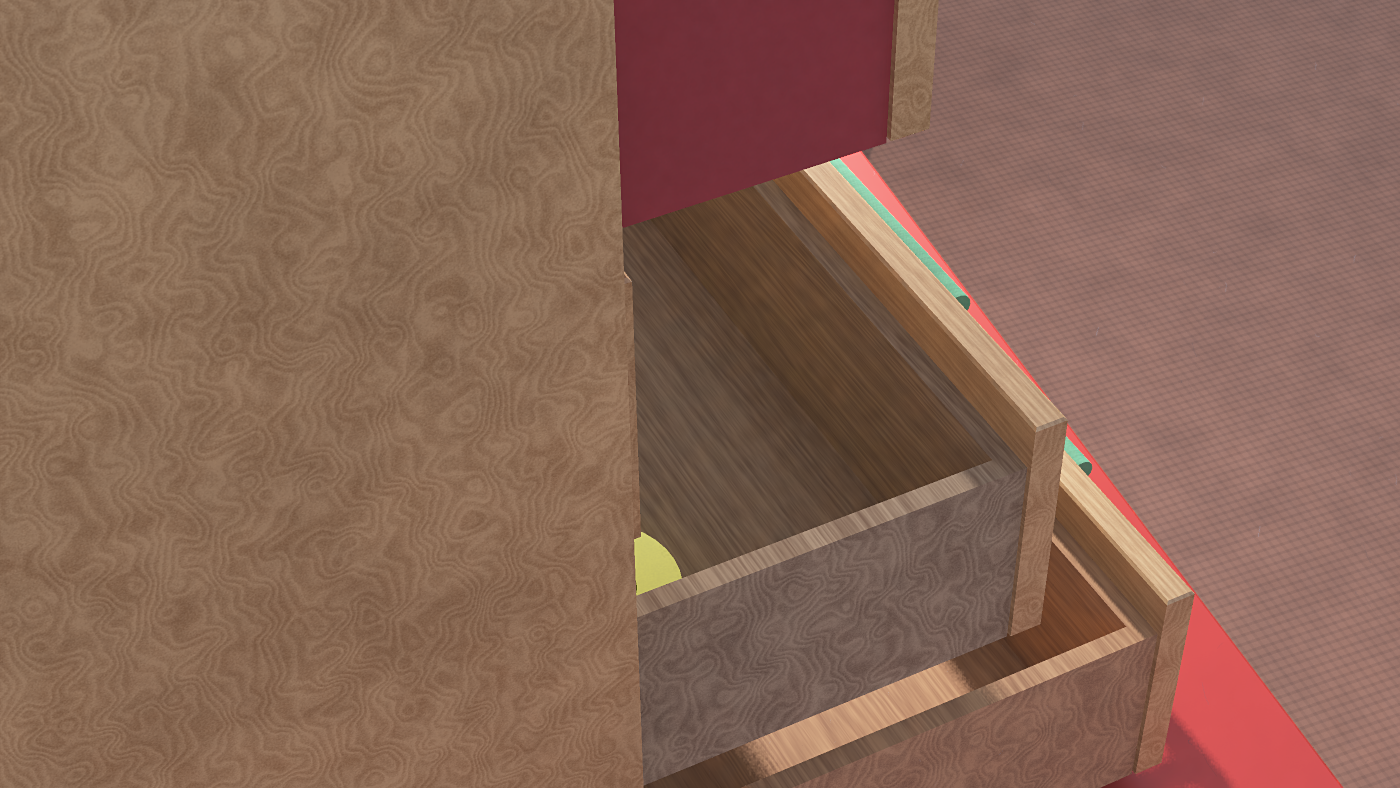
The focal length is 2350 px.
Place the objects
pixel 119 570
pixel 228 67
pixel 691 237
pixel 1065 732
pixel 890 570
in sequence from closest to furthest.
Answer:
pixel 228 67, pixel 119 570, pixel 890 570, pixel 1065 732, pixel 691 237

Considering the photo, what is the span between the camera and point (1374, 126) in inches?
102.54

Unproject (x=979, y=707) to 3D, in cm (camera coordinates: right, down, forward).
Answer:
(9.7, 10.9, 81.7)

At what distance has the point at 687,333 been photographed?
908 millimetres

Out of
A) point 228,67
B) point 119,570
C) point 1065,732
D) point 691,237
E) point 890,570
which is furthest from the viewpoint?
point 691,237

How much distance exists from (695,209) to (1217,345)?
1.517 m

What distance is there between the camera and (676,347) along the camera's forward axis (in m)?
0.902

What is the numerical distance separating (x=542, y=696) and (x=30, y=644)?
15.6 centimetres

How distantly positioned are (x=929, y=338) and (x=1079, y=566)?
0.137 meters

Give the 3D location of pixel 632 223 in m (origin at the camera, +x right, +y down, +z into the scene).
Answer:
(-0.017, -0.043, 0.598)

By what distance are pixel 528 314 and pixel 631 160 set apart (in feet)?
0.159

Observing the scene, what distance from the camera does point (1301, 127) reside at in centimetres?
260.4

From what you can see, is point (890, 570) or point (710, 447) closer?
point (890, 570)

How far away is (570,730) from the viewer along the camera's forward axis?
26.67 inches

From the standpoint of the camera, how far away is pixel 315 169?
0.512m

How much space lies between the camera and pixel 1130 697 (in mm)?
860

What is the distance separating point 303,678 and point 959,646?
0.850ft

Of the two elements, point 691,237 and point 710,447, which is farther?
point 691,237

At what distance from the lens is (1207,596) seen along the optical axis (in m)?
2.088

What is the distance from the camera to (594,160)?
0.548 m

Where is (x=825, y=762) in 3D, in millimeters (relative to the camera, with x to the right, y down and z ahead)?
(43, 125, 799)

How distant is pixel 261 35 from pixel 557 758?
27.2 cm
